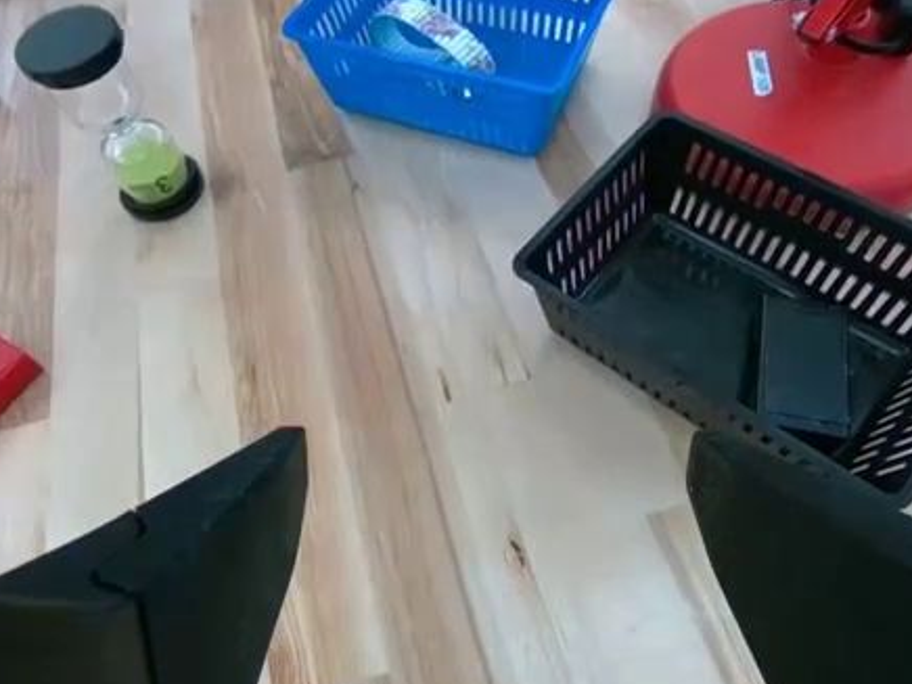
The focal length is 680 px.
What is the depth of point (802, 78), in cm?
34.0
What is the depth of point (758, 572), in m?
0.09
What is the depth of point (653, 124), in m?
0.30
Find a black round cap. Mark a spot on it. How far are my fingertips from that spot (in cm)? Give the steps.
Where the fingertips would meet: at (502, 458), depth ≈ 10.9 cm
Black round cap: at (70, 47), depth ≈ 29.2 cm
Forward = object depth - fingertip depth = 29.2 - 10.9 = 18.3 cm
Right of the fingertips ≈ -16.9 cm
Down from the fingertips ≈ -14.7 cm
Total distance = sqrt(forward^2 + right^2 + down^2) = sqrt(18.3^2 + (-16.9)^2 + (-14.7)^2) = 28.9 cm
